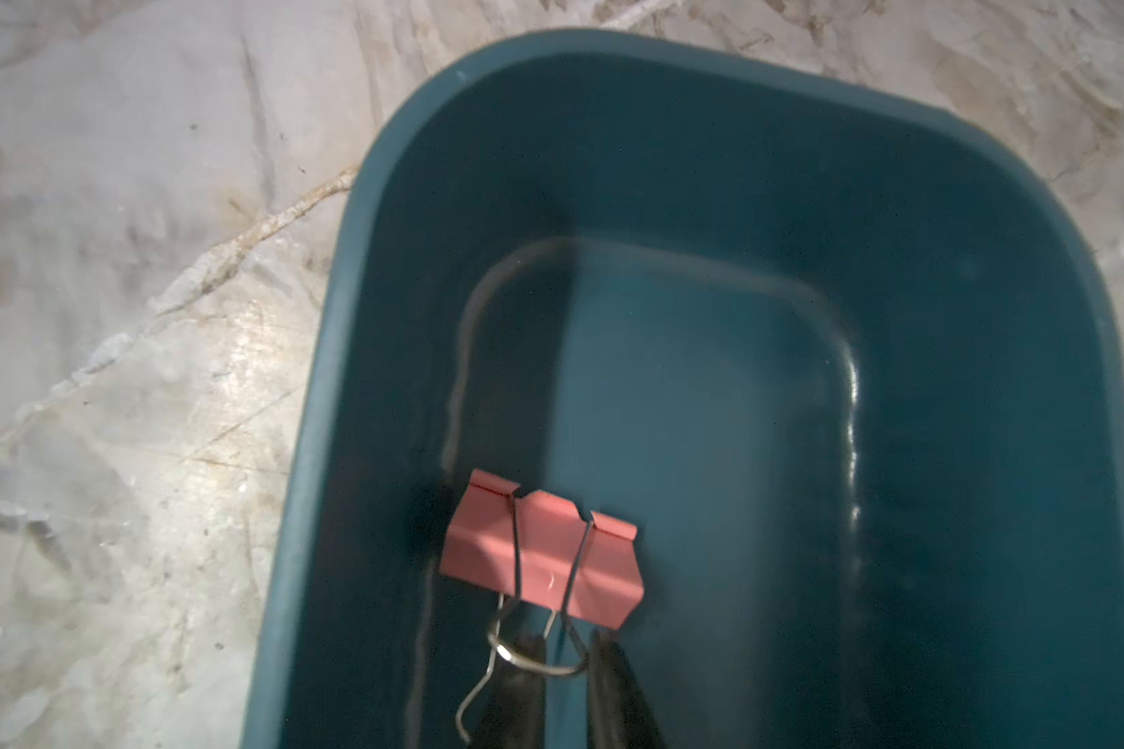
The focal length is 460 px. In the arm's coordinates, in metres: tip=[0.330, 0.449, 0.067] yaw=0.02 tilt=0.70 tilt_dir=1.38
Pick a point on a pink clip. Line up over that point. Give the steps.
Pink clip: at (475, 556)
Going straight down, the gripper lands at: (552, 619)
Gap right in the image: about -0.021 m
Gap up in the image: about 0.015 m
Image right, in the arm's axes = (cos(yaw), sin(yaw)) = (cos(0.02), sin(0.02)) = (1.000, 0.020)
Image up, in the arm's axes = (-sin(yaw), cos(yaw)) = (-0.020, 1.000)
Move = gap right * image right + gap up * image up = -0.021 * (1.000, 0.020) + 0.015 * (-0.020, 1.000) = (-0.021, 0.015) m
Goal = tip + move = (0.330, 0.449) + (-0.021, 0.015) = (0.309, 0.464) m
Distance to move = sqrt((-0.021)^2 + 0.015^2) = 0.026 m
Lined up before moving (within 0.02 m)? 0.026 >= 0.02, so no
